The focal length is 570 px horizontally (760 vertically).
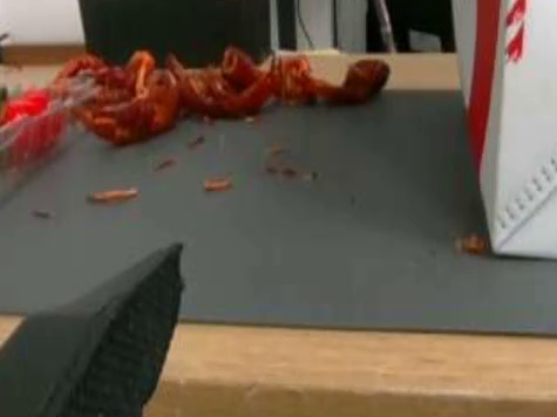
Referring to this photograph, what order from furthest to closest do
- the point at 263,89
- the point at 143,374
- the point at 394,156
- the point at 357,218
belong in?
the point at 263,89 → the point at 394,156 → the point at 357,218 → the point at 143,374

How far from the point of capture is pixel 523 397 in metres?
0.156

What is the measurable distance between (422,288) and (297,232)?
0.079 m

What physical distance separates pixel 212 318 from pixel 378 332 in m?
0.062

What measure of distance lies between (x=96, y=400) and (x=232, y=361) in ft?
0.328

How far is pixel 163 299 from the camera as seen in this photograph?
0.115m

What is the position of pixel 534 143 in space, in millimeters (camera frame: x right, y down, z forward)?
(105, -20, 222)

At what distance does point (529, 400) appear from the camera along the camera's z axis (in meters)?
0.155

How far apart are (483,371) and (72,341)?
0.405ft

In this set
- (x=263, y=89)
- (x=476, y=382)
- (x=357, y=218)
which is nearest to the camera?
(x=476, y=382)

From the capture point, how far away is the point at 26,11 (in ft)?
2.920

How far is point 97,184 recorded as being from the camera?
0.391 m

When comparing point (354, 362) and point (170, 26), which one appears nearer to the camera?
point (354, 362)

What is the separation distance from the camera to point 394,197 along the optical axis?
1.006 ft

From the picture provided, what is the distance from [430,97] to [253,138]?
0.576ft

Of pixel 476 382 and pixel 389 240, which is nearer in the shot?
pixel 476 382

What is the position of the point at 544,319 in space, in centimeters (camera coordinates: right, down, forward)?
(9.3, 2.9, 18.5)

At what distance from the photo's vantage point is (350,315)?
0.203 meters

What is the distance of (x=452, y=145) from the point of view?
38.2cm

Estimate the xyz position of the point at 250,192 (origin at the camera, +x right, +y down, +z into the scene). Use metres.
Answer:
(-0.014, -0.006, 0.334)

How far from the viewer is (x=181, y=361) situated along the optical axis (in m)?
0.193

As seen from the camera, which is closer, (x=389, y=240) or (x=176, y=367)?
(x=176, y=367)

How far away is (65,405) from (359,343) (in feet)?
0.393
